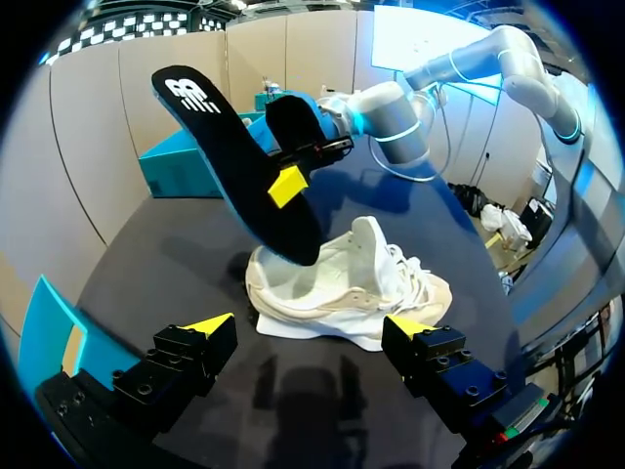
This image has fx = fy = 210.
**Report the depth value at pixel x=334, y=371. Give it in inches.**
8.9 in

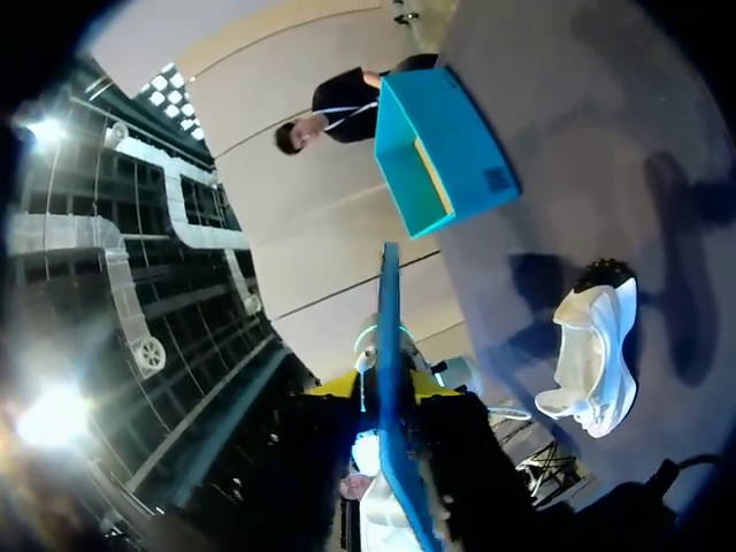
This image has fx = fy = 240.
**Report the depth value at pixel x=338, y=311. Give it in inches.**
69.1 in

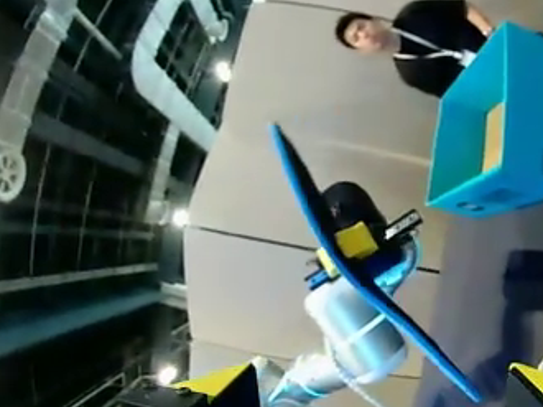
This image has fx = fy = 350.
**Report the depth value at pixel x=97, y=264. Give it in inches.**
207.6 in

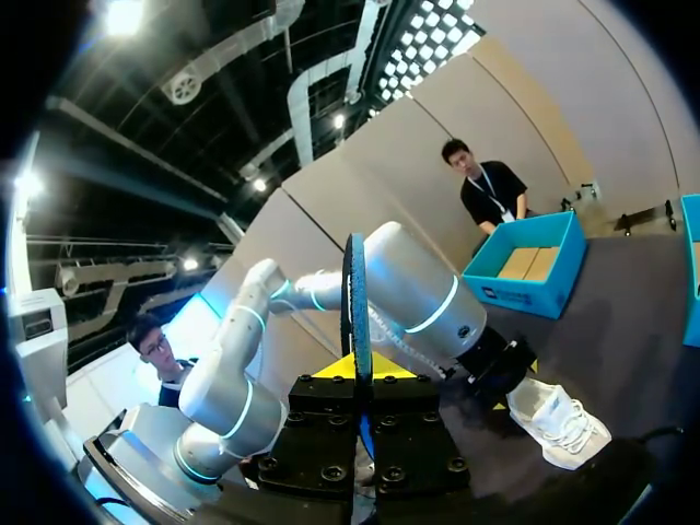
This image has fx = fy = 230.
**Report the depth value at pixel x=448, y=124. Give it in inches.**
65.5 in

